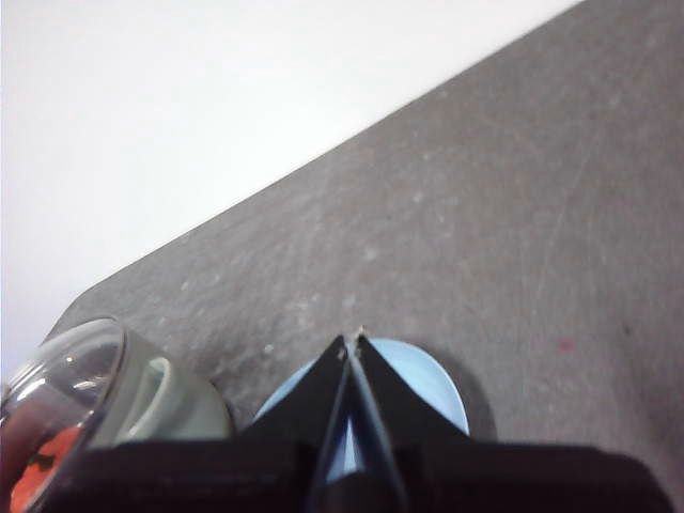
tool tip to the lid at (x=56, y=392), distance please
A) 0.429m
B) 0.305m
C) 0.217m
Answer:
A
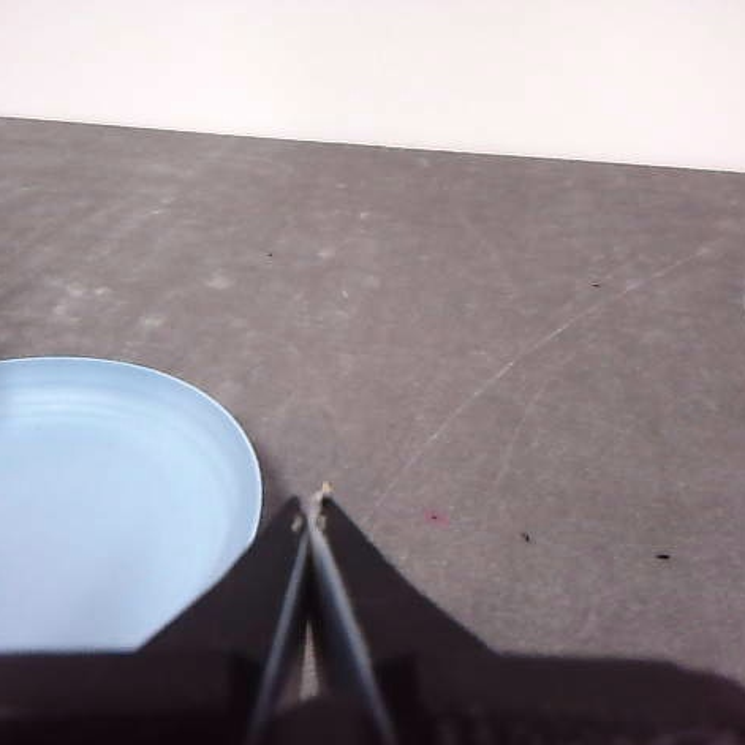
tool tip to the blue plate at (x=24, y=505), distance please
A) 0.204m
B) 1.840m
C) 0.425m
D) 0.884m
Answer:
A
